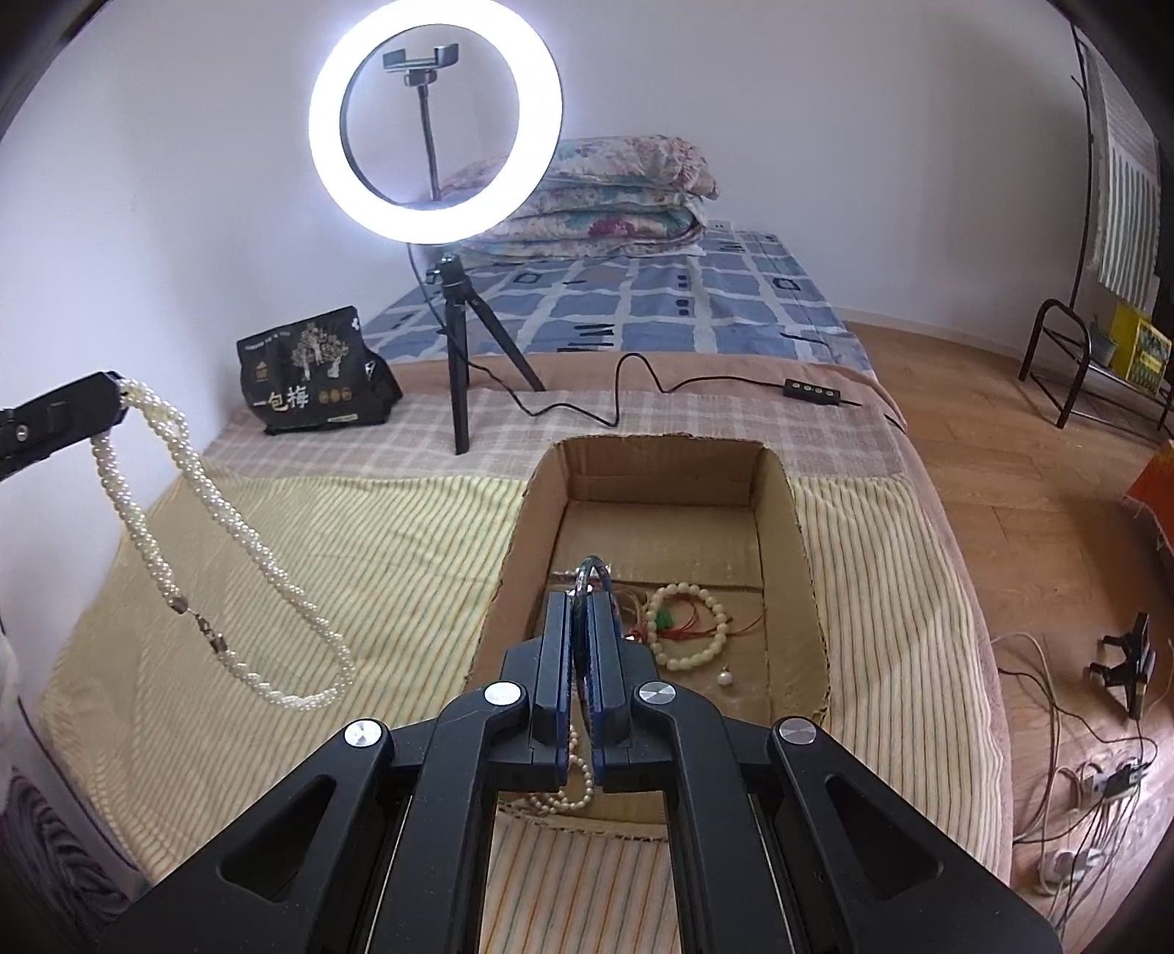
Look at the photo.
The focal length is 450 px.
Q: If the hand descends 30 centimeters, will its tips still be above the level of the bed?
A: no
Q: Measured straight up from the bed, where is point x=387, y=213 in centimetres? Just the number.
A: 24.3
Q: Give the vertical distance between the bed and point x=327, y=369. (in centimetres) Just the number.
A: 7.8
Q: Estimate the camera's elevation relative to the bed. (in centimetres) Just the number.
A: 26.4
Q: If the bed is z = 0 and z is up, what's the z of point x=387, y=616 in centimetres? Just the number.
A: 0.0
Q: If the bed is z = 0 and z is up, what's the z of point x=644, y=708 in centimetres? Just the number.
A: 18.4
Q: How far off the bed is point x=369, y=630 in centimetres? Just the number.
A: 0.0
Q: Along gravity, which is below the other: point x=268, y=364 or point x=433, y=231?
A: point x=268, y=364
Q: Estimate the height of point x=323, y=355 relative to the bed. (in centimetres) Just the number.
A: 9.6
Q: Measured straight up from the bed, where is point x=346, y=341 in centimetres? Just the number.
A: 10.6
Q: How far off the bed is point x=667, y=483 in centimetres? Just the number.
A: 2.4
